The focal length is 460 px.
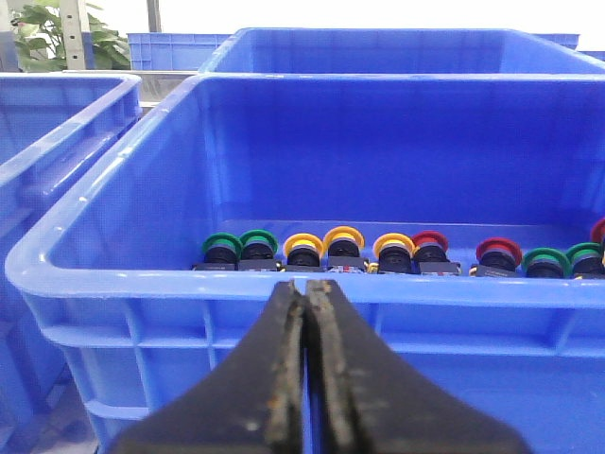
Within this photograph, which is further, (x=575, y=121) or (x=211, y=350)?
(x=575, y=121)

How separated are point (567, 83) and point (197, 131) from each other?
34.3 cm

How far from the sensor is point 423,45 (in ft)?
2.39

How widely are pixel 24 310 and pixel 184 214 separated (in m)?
0.15

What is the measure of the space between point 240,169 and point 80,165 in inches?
7.88

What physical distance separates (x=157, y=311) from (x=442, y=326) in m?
0.11

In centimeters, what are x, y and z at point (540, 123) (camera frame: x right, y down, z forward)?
(22.8, -8.0, 45.0)

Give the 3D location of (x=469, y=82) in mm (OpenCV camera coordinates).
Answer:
(153, -114, 431)

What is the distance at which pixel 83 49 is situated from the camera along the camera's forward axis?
1224 millimetres

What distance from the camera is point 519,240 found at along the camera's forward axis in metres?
0.49

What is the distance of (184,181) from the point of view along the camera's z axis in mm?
385

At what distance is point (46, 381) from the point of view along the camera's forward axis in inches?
11.36

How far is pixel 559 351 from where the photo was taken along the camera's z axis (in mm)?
179

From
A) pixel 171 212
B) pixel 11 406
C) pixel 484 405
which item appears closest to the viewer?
pixel 484 405

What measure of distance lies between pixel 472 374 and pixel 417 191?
0.32m

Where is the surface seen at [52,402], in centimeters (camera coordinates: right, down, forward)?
(-15.6, 12.2, 29.0)

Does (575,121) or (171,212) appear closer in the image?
(171,212)

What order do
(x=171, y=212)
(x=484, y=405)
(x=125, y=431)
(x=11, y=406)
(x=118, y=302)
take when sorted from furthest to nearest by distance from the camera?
(x=171, y=212) → (x=11, y=406) → (x=484, y=405) → (x=118, y=302) → (x=125, y=431)

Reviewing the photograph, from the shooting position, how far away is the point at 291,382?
2.95 inches

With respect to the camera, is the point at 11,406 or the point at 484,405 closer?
the point at 484,405

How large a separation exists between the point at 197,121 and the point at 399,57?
1.416 feet

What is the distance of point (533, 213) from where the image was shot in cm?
50.5

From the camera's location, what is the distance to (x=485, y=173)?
0.48m
